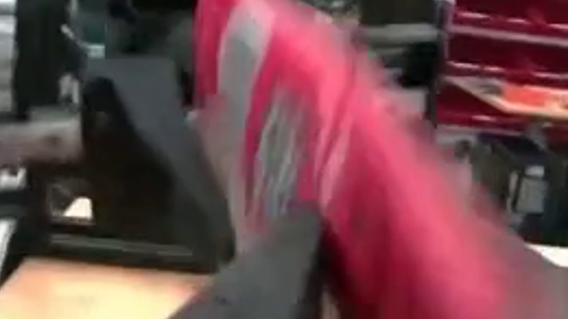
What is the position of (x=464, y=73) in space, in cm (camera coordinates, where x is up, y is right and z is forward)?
(49.4, 102.8, 398.0)

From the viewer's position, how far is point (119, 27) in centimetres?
25.9

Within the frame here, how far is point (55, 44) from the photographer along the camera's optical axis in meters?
0.659

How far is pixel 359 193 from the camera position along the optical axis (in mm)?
94

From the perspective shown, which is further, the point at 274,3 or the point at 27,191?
the point at 27,191

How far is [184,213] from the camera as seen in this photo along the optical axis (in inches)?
7.57

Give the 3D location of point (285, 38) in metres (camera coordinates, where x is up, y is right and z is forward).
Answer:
(0.022, 0.000, 0.126)

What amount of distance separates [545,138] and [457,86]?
1.664ft

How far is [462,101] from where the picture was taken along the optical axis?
3.501m

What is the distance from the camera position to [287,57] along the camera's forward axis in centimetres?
12.3

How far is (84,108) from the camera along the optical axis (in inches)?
8.84

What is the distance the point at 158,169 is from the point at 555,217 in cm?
299.9

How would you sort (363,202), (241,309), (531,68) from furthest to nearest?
1. (531,68)
2. (363,202)
3. (241,309)

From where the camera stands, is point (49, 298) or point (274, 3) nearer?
point (274, 3)

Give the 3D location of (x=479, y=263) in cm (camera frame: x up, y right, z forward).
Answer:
(-1.1, 2.1, 7.6)

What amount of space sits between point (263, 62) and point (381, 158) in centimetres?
5.1

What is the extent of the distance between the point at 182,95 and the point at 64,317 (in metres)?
0.447

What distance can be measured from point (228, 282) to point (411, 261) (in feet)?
0.070

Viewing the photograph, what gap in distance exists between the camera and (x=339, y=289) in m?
0.098

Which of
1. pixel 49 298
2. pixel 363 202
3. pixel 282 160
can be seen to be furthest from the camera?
pixel 49 298

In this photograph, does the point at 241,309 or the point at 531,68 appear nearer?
the point at 241,309

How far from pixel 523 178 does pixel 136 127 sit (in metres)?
2.955

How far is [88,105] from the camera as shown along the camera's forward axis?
224mm
